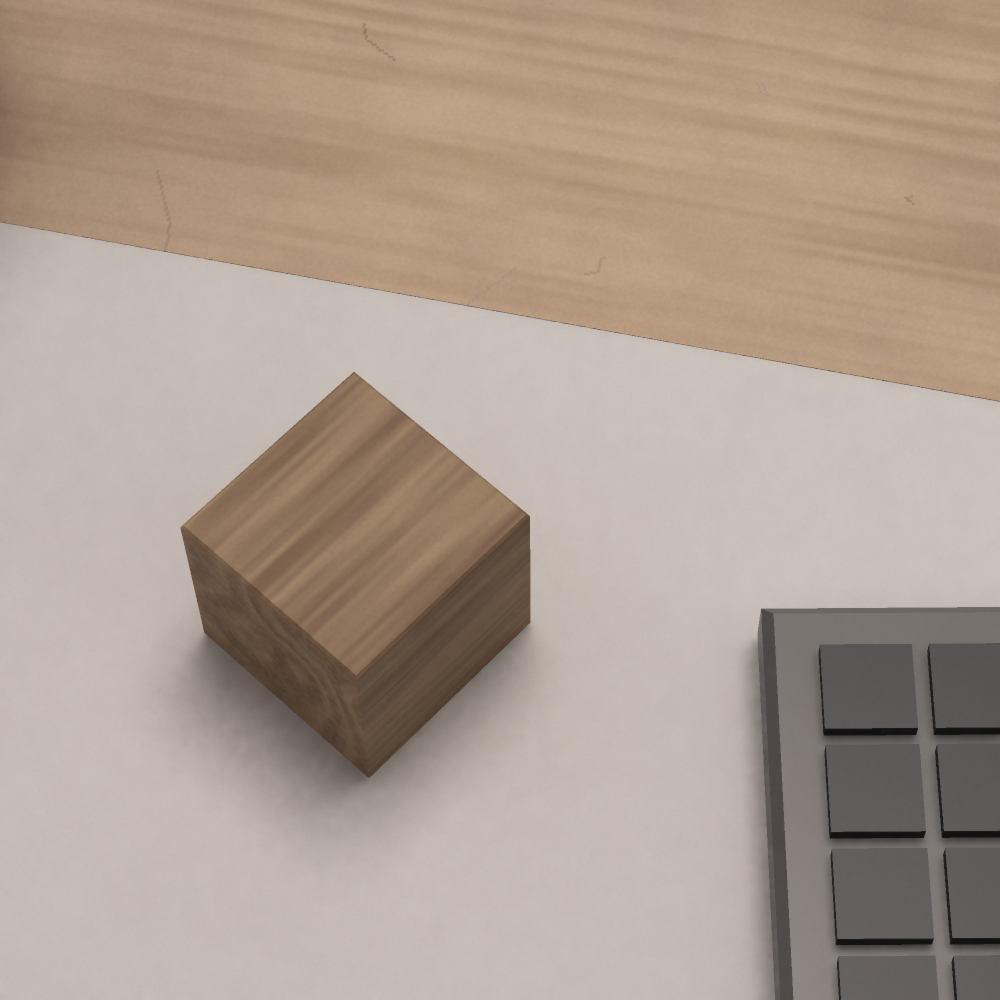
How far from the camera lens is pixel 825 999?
0.49 metres

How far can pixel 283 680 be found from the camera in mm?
520

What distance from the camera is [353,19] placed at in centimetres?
60.3

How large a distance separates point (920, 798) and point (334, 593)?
0.10m

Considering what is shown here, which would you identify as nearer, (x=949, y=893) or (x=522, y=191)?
(x=949, y=893)

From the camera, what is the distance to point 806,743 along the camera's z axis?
0.51 meters

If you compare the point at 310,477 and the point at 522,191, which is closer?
the point at 310,477

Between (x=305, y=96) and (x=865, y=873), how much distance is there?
20.0 centimetres

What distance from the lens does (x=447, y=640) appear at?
50.9 cm

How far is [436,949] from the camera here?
50.8 centimetres

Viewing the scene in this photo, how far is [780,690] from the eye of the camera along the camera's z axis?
0.52 metres

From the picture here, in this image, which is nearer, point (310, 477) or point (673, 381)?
point (310, 477)

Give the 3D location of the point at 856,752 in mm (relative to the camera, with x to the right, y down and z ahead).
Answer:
(61, 43, 506)

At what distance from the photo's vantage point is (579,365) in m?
0.56

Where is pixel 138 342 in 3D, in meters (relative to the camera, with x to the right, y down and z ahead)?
(-0.069, -0.030, 0.567)

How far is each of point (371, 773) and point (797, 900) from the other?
79mm

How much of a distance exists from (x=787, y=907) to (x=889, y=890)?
17 mm

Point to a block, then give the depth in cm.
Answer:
[361,572], 49.6 cm
